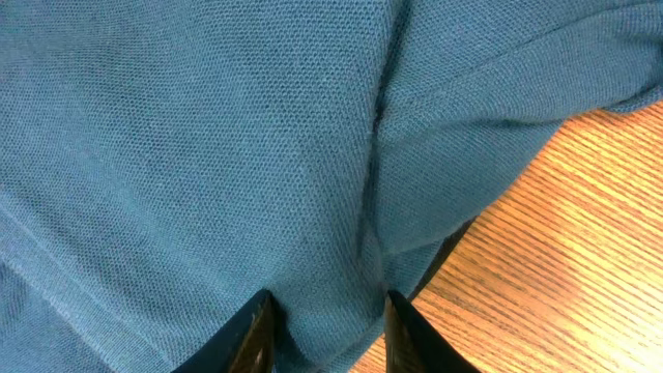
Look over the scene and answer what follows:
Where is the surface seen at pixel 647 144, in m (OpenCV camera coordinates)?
(0.116, -0.016, 0.122)

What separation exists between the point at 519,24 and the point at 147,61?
0.098 metres

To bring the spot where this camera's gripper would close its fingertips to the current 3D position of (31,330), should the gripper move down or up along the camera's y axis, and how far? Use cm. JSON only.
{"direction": "down", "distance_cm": 1.8}

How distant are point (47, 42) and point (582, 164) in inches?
7.20

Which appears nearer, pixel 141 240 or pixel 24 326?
pixel 141 240

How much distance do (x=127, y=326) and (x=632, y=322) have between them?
177 millimetres

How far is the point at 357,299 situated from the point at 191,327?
1.94 inches

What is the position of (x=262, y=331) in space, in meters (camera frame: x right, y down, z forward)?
(-0.017, 0.034, 0.080)

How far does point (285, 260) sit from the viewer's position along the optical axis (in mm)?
87

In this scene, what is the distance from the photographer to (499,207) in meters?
0.129

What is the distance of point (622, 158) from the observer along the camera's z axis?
12.3 centimetres

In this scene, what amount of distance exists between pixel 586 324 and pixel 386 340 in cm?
9.2

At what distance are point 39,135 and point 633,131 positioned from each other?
0.200m

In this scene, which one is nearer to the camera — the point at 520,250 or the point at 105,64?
the point at 105,64

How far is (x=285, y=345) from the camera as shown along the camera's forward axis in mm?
97

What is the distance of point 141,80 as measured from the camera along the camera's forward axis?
89mm

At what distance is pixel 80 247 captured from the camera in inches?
3.97

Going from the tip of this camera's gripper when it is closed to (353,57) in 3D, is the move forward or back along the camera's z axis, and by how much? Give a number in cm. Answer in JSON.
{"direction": "back", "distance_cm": 2.0}

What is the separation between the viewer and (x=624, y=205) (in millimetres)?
124

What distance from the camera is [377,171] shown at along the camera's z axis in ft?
0.304

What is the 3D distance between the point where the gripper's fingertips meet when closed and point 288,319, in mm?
12

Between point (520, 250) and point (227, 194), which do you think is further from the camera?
point (520, 250)

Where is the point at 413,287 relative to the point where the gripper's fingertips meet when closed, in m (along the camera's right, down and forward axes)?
(0.030, 0.001, 0.022)

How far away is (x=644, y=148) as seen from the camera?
122mm

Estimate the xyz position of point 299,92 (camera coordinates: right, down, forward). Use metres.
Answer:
(-0.007, -0.022, 0.078)
